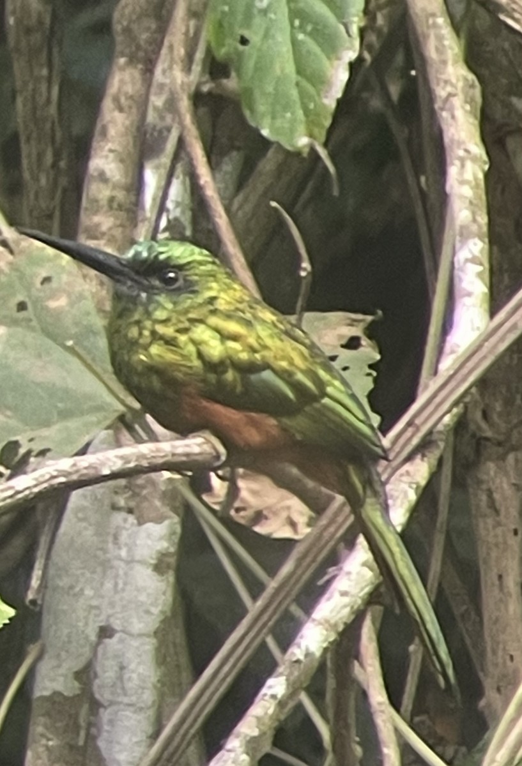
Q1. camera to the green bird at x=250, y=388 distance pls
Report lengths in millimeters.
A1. Roughly 509 millimeters

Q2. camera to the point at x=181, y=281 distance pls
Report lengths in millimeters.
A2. Roughly 514 millimeters

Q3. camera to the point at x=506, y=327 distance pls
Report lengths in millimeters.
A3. Roughly 630 millimeters

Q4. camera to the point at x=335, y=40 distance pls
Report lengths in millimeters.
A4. Roughly 604 millimeters

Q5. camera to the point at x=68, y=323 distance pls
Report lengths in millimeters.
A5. Roughly 638 millimeters

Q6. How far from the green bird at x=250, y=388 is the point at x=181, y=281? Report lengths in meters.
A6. Roughly 0.038 meters

